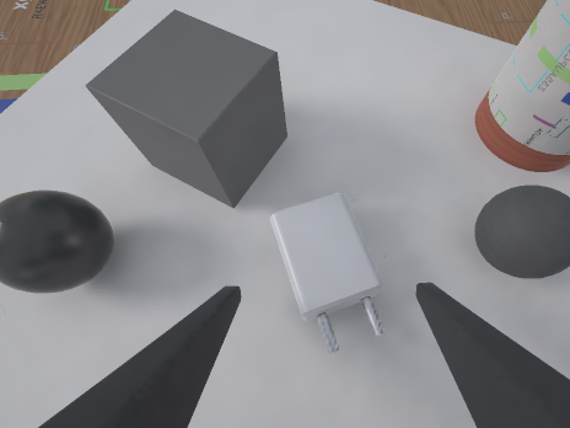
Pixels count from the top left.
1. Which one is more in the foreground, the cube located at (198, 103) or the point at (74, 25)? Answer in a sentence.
Of the cube located at (198, 103) and the point at (74, 25), the camera is closer to the cube located at (198, 103).
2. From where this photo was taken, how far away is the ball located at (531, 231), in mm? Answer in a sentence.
The image puts the ball located at (531, 231) at a depth of 99 millimetres.
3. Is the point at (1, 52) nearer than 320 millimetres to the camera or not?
yes
